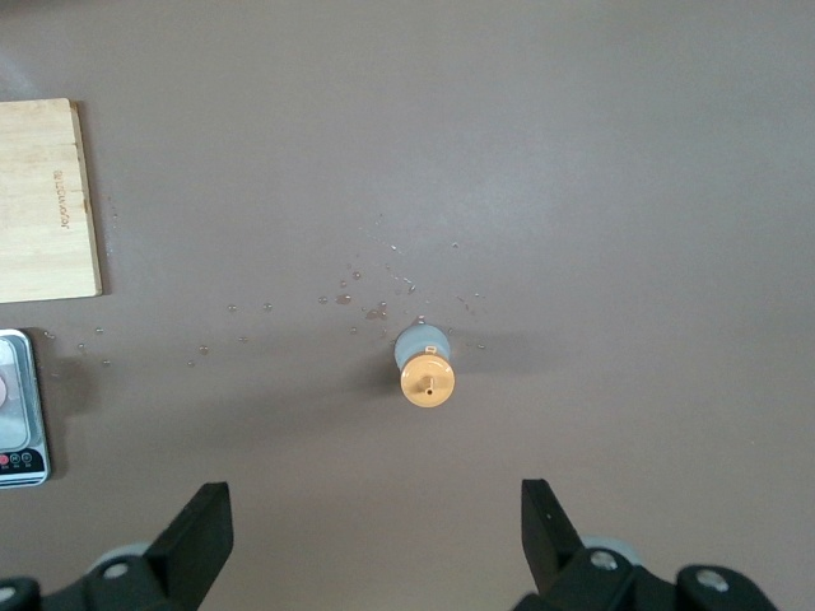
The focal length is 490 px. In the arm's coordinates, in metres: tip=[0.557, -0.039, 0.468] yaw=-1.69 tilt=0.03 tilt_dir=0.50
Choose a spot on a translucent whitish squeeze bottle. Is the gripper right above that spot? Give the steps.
Translucent whitish squeeze bottle: pixel (423, 346)
Going straight down, the gripper lands at: (404, 318)
Offset right in the picture ≈ 0.022 m
Offset up in the picture ≈ -0.016 m
Picture right, in the arm's axes = (cos(yaw), sin(yaw)) = (cos(-1.69), sin(-1.69)) = (-0.119, -0.993)
Picture up, in the arm's axes = (-sin(yaw), cos(yaw)) = (0.993, -0.119)
Move = offset right · picture right + offset up · picture up = 0.022 · (-0.119, -0.993) + (-0.016) · (0.993, -0.119) = (-0.019, -0.020) m
Goal = tip + move = (0.557, -0.039) + (-0.019, -0.020) = (0.538, -0.059) m
Length of the move = √((-0.019)² + (-0.020)²) = 0.028 m
Lined up (within 0.02 m)? 0.028 ≥ 0.02, so no
